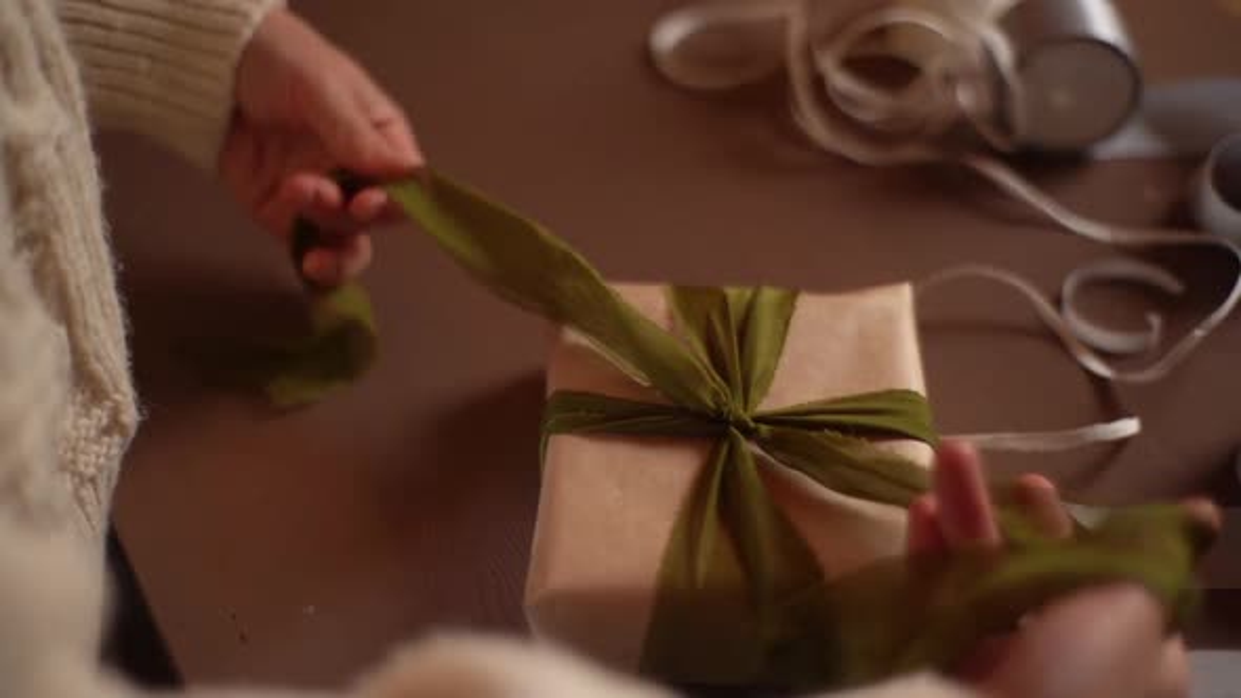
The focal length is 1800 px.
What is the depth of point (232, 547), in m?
0.733
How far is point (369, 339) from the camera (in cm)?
79.3
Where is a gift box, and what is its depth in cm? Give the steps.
Pixel: (661, 474)
Endpoints: (526, 608), (913, 326)
Apparent span = sqrt((913 - 526)**2 + (608 - 326)**2) = 479 px
Real span ~ 18.0 cm
Distance from the camera = focal length * real span / apparent span = 1800 * 18.0 / 479 = 67.6 cm
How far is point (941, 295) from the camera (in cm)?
81.3
